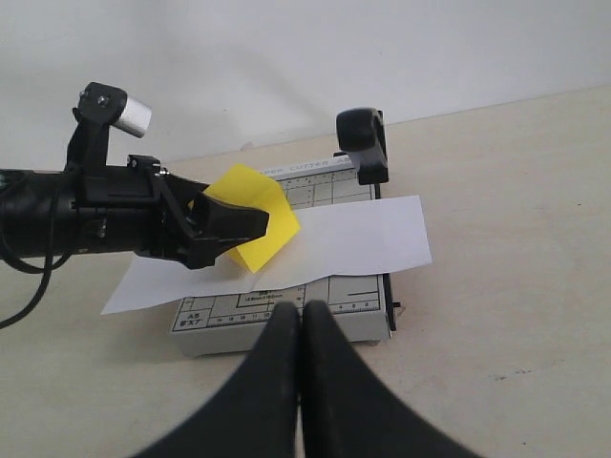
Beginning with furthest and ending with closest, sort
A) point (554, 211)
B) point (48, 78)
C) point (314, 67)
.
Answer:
point (48, 78) > point (314, 67) > point (554, 211)

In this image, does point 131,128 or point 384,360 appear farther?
point 384,360

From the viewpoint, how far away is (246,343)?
389 millimetres

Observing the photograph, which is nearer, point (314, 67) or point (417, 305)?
point (417, 305)

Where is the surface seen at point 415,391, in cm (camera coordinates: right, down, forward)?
(8.2, 13.4, 33.8)

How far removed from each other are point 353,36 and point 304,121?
13.6 centimetres

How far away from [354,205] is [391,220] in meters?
0.045

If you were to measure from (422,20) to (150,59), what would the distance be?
0.352 metres

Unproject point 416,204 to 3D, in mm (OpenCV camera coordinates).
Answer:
(109, 2, 443)

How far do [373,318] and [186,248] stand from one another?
14.8cm

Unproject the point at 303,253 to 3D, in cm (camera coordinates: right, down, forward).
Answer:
(0.2, 4.5, 42.0)

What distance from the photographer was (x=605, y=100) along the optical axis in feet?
1.861

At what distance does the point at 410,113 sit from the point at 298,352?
1.931ft

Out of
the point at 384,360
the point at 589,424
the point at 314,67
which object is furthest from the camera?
the point at 314,67

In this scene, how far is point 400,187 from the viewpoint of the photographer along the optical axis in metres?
0.532

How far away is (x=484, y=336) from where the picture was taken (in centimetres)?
35.9

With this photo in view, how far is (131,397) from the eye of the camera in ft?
1.292

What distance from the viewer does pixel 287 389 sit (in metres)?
0.078

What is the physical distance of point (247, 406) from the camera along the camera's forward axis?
0.072 meters

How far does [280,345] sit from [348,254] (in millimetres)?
313

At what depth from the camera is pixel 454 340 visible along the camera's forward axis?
0.363 metres

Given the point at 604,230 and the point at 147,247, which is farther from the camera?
the point at 604,230

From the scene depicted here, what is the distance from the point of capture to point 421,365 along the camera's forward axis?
35.2cm
